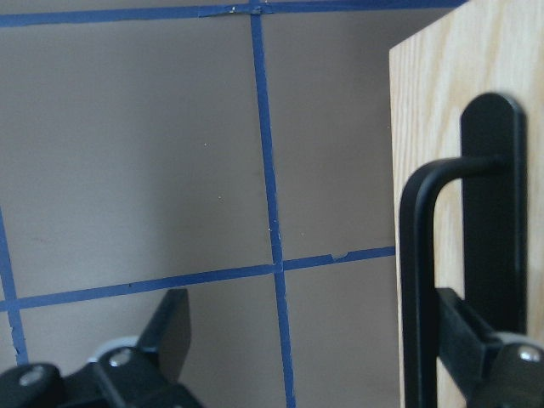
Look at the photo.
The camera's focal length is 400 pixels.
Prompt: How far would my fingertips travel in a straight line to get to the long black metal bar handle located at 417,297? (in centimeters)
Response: 4.4 centimeters

